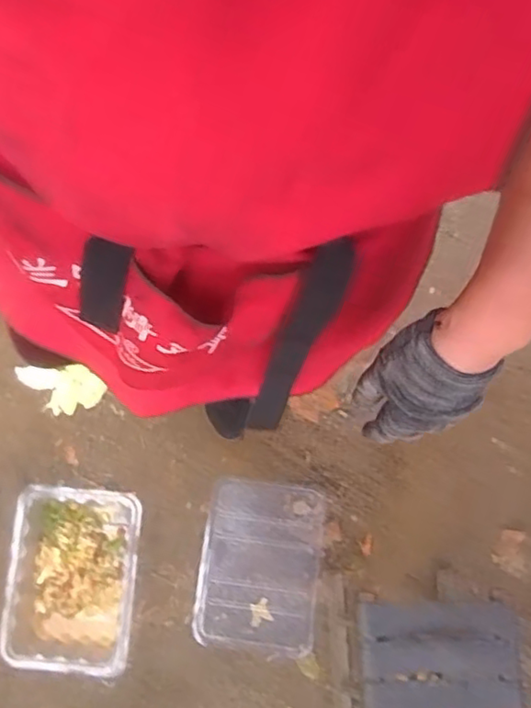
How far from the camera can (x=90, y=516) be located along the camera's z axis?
4.105 ft

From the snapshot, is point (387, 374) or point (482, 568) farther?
point (482, 568)

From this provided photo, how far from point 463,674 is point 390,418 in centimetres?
70.9

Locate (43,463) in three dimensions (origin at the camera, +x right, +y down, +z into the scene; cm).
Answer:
(-46.9, 23.1, 129.5)

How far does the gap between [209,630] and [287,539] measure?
23.5 centimetres

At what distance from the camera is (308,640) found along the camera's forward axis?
1.219m

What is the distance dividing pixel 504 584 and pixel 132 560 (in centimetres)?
75.0

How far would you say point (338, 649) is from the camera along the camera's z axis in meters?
1.213

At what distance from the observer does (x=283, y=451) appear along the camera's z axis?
1.321 m

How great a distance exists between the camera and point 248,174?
256mm

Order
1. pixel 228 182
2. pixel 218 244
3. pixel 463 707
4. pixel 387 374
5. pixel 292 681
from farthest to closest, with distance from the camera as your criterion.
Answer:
1. pixel 292 681
2. pixel 463 707
3. pixel 387 374
4. pixel 218 244
5. pixel 228 182

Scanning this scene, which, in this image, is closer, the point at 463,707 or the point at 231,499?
the point at 463,707

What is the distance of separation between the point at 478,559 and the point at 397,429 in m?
0.934

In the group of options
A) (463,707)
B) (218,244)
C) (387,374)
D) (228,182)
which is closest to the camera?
(228,182)

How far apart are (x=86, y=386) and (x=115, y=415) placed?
0.093 meters

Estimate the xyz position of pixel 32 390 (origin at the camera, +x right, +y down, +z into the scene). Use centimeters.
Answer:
(-50.5, 7.9, 132.7)

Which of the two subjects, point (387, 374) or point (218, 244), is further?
point (387, 374)

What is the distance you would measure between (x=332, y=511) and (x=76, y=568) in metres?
0.526

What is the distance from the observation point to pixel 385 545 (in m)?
1.269

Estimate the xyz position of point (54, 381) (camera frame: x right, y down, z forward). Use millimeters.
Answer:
(-456, 59, 1324)

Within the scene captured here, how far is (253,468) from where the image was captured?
1304 millimetres

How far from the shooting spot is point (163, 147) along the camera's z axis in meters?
0.248

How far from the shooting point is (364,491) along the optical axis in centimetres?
129.9
